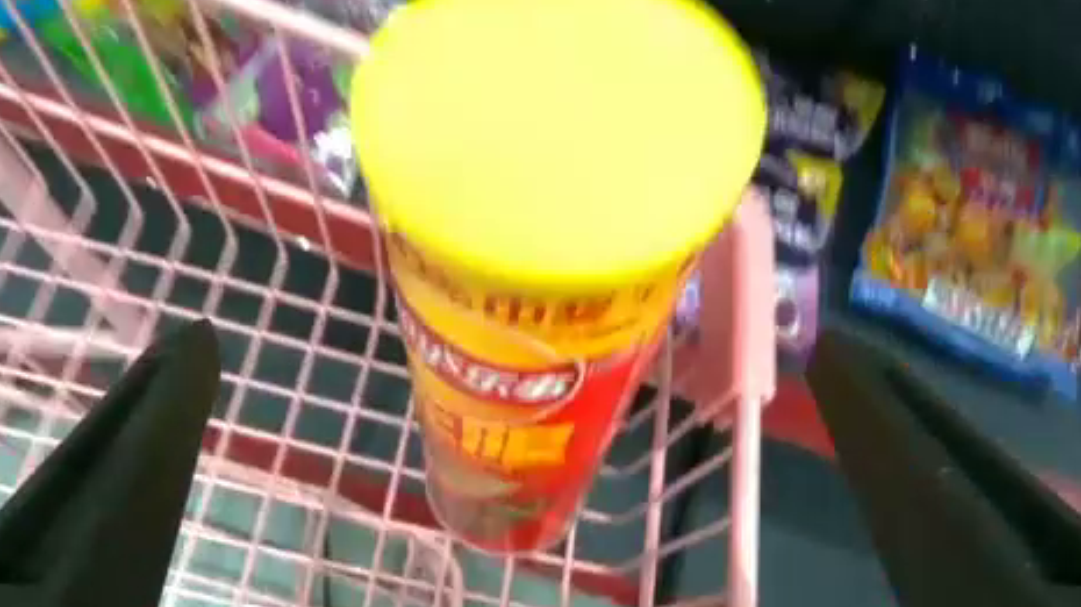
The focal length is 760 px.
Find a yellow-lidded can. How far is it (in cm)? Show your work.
Pixel: (559, 112)
Edges: (358, 153), (668, 313)
Apparent size = sqrt((668 - 358)^2 + (313 - 153)^2) = 349 px
Real size ≈ 6.4 cm
Depth = focal length * real size / apparent size = 760 * 6.4 / 349 = 13.9 cm
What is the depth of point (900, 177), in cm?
50.6
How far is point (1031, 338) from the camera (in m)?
0.480
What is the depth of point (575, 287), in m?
0.126
